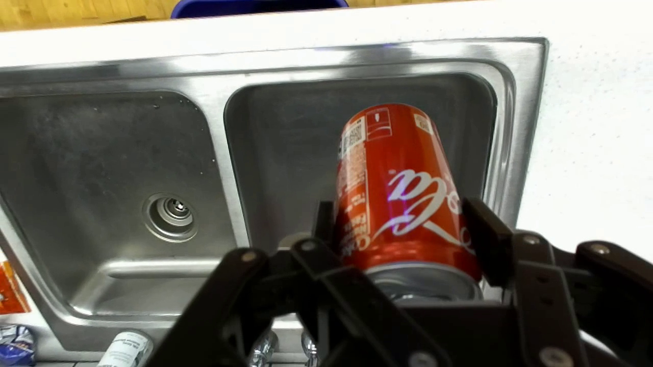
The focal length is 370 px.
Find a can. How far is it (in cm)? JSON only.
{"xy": [396, 153], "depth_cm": 14.5}
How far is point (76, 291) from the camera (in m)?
0.742
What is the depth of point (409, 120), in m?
0.166
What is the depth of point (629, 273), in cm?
10.4
